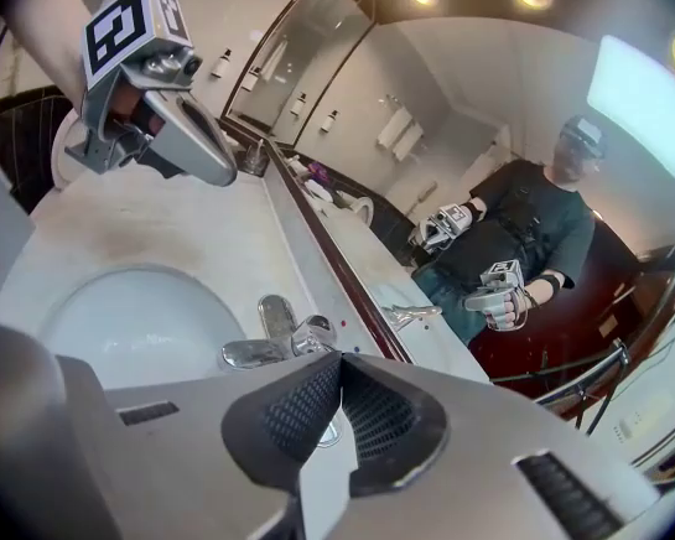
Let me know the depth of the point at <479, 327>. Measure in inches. 25.7 inches
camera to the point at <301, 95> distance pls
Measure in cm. 93.2 centimeters
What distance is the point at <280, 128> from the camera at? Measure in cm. 105.5 centimeters
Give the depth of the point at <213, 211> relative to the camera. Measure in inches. 16.8 inches
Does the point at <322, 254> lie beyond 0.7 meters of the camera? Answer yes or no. no
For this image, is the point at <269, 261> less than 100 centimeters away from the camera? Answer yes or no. yes
